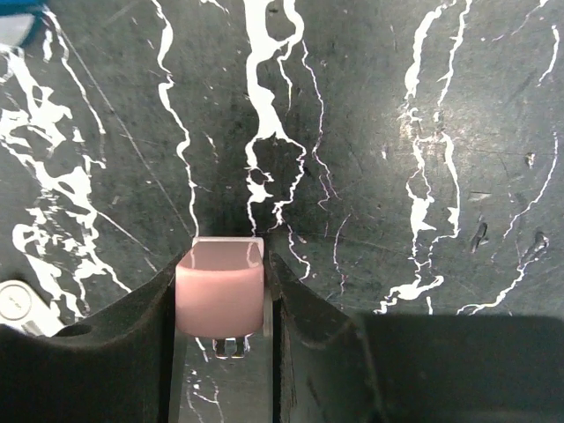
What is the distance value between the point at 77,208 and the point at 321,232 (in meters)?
0.12

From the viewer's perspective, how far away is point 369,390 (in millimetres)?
36

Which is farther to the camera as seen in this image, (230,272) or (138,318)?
(230,272)

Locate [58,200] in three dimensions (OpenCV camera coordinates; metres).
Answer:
(-0.110, -0.005, 0.179)

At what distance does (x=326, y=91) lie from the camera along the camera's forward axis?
13.8 centimetres

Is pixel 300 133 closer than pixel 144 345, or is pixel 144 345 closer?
pixel 144 345

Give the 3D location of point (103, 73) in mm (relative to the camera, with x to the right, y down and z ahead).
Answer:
(-70, -54, 145)

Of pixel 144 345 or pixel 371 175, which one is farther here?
pixel 371 175

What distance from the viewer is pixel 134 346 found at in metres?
0.06

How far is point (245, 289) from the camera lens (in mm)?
109

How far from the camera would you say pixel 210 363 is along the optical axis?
22.2 centimetres

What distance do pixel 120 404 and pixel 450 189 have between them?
0.437 feet

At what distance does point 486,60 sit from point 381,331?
123mm

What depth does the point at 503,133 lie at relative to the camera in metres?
0.14

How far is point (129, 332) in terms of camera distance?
0.07 meters

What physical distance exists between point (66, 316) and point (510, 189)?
0.24m

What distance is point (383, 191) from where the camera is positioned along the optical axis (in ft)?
0.51
